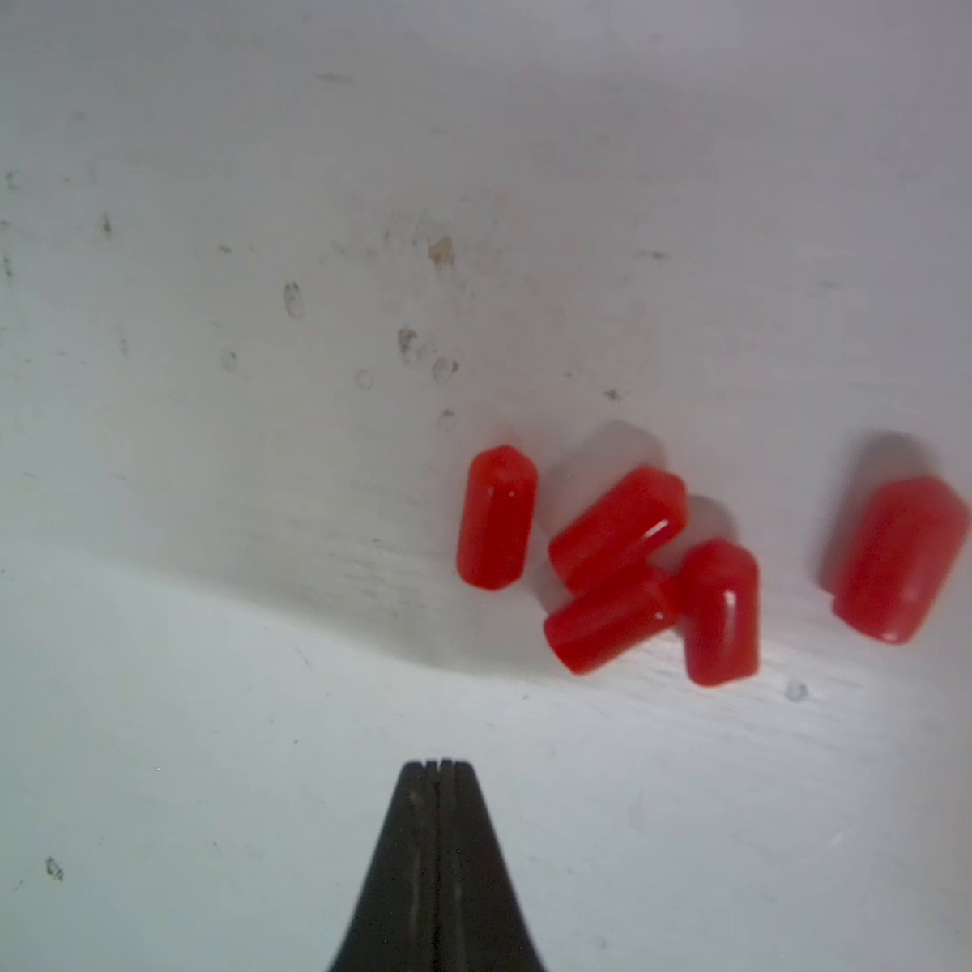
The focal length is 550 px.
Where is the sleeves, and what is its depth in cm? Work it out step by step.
Location: (618, 524)
Edge pixels: (559, 577), (682, 481)
Apparent size = sqrt((682 - 559)^2 + (577 - 481)^2) = 156 px
Real size: about 2.5 cm
Distance from the camera = focal length * real size / apparent size = 550 * 2.5 / 156 = 8.8 cm
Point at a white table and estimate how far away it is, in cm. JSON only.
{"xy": [14, 589], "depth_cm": 12.9}
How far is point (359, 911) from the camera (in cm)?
6.4
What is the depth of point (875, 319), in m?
0.080
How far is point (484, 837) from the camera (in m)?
0.075
